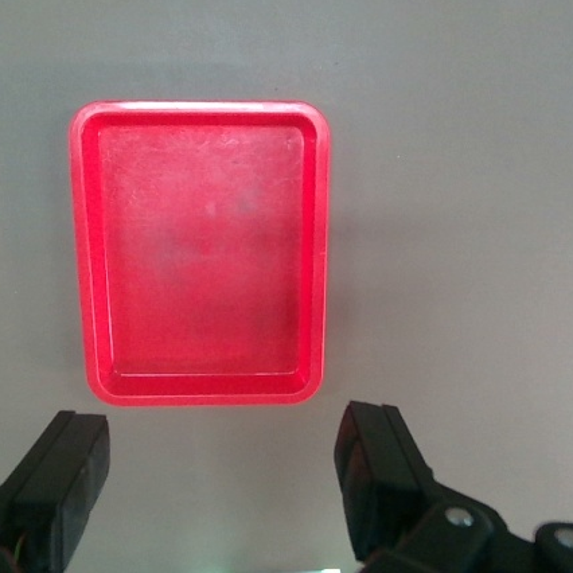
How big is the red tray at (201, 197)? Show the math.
Real span ≈ 32.9 cm
Edges: (199, 102), (199, 404)
Span in pixels = 404 - 102 = 302 px
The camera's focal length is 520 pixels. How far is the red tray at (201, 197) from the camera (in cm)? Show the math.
Distance = focal length * real span / span in pixels = 520 * 32.9 / 302 = 56.6 cm
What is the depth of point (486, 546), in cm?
13.3
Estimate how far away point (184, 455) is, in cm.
63.5
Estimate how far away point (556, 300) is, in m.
0.605
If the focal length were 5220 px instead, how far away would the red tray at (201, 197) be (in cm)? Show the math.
Distance = focal length * real span / span in pixels = 5220 * 32.9 / 302 = 568.7 cm
